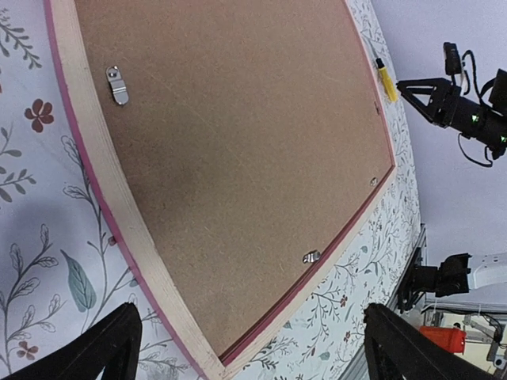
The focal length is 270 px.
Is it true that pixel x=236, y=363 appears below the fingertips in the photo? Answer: Yes.
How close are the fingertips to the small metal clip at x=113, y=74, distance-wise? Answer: Roughly 13.8 centimetres.
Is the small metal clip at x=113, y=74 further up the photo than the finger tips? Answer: Yes.
